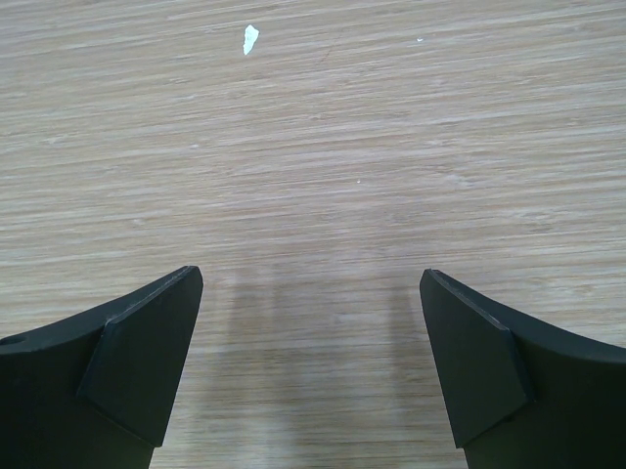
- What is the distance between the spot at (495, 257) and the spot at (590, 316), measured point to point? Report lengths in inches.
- Roughly 2 inches.
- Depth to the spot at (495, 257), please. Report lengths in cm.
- It's roughly 18 centimetres from the lens.
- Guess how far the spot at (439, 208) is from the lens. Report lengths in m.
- Maybe 0.20 metres.
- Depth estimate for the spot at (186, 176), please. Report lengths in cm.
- Looks like 23 centimetres.
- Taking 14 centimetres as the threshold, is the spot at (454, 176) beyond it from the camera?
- Yes.
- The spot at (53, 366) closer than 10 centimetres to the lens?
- Yes.
